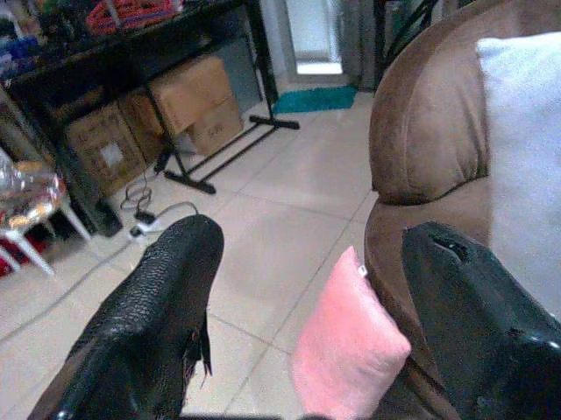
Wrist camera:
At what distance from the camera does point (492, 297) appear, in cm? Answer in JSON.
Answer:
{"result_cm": 6.5}
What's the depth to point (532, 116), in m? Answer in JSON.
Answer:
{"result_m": 0.342}
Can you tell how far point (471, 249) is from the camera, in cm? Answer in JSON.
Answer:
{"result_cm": 7.7}
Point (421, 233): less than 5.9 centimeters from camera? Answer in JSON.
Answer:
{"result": false}
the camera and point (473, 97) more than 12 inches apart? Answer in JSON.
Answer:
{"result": true}
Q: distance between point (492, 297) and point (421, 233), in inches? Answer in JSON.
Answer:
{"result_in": 1.1}
